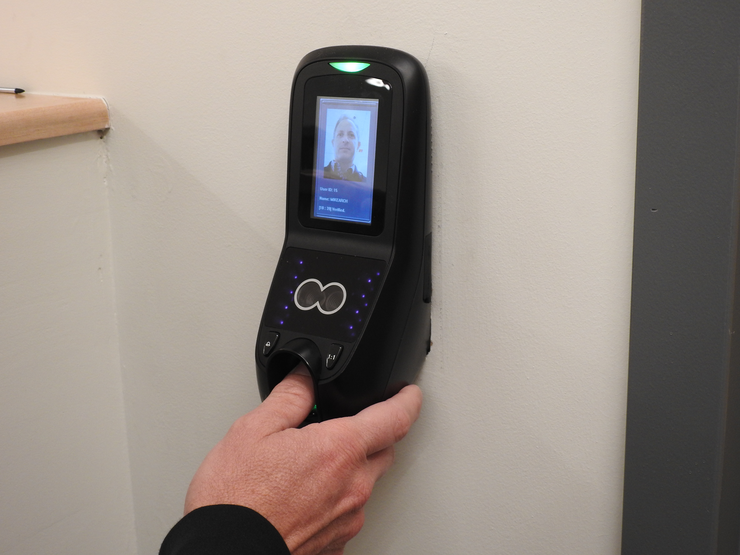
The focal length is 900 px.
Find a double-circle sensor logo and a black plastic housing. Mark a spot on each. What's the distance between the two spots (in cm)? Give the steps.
Double-circle sensor logo: at (319, 296), depth ≈ 48.8 cm
Black plastic housing: at (358, 247), depth ≈ 48.7 cm
Difference in the image plane ≈ 3.4 cm
Depth difference = 48.8 − 48.7 = 0.1 cm
Distance = √(difference in the image plane² + depth difference²) = √(3.4² + 0.1²) = 3.4 cm
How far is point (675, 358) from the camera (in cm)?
44.3
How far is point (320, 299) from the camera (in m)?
0.488
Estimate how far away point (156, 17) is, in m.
0.559
